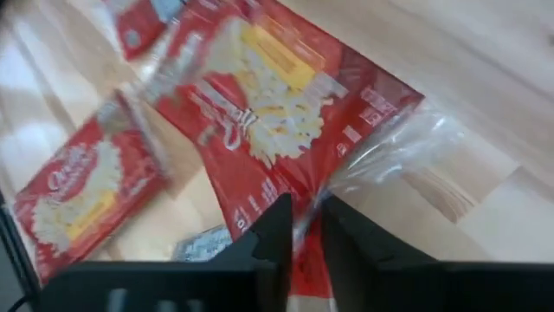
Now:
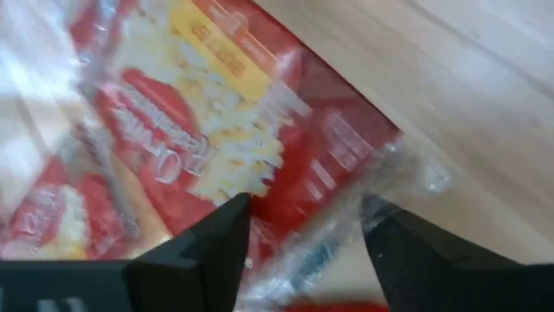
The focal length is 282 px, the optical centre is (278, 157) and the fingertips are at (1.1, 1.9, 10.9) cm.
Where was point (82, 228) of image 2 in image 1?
[114, 177]
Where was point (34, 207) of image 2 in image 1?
[60, 166]
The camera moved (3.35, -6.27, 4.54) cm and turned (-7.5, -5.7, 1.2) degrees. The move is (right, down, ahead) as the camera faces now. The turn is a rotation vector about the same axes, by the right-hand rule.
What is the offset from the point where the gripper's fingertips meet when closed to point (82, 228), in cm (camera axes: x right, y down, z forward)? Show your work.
Match in image 1: (114, 177)
Lens distortion: small
Corrected for the turn = (114, 177) rotated by (7.5, 5.7, -1.2) degrees = (150, 143)
Disparity in y = 143 - 228 = -85 px
Pixels from centre = 143 - 157 = -14 px
Depth = (focal length * move down - pixels from centre * move ahead) / disparity = (282 * (-6.27) - (-14) * 4.54) / (-85) = (-1768.14 - (-63.56)) / (-85) = -1704.58 / (-85) = 20.1 cm
Right of the camera = (x - centre x) * depth / focal length = (82 - 278) * 20.1 / 282 = -14.0 cm
Down from the camera = (y - centre y) * depth / focal length = (228 - 157) * 20.1 / 282 = 5.1 cm
Offset = (right, down, depth) - fingertips = (-14.0, 5.1, 20.1) - (1.1, 1.9, 10.9) = (-15.1, 3.2, 9.2) cm
Between the fingers? no
